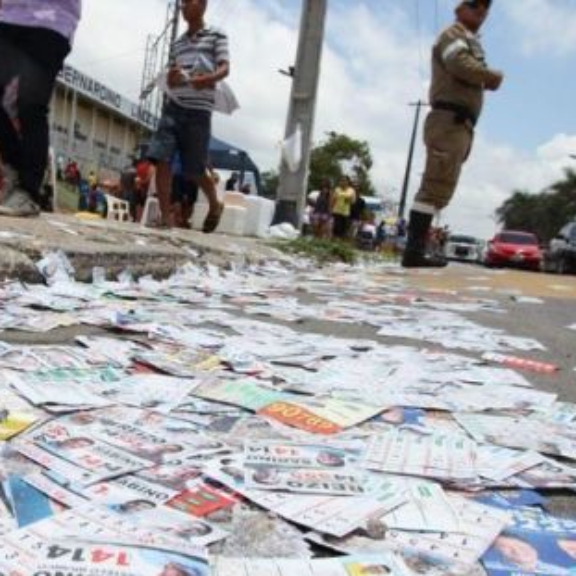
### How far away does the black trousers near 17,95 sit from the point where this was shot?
403.9 centimeters, roughly.

